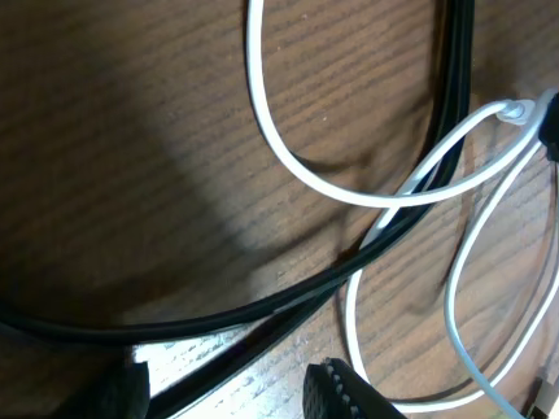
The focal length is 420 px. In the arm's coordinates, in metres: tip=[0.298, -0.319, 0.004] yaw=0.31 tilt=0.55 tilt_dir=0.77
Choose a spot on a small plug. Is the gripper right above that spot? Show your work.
Small plug: at (546, 410)
Where the gripper would land: (200, 357)
Gap right in the image: about 0.179 m
Gap up in the image: about -0.071 m
Image right, in the arm's axes = (cos(yaw), sin(yaw)) = (cos(0.31), sin(0.31)) = (0.952, 0.305)
Image up, in the arm's axes = (-sin(yaw), cos(yaw)) = (-0.305, 0.952)
Move = gap right * image right + gap up * image up = 0.179 * (0.952, 0.305) + (-0.071) * (-0.305, 0.952) = (0.192, -0.013) m
Goal = tip + move = (0.298, -0.319) + (0.192, -0.013) = (0.490, -0.332) m
Length of the move = sqrt(0.192^2 + (-0.013)^2) = 0.192 m
Lined up (within 0.02 m)? 0.192 >= 0.02, so no
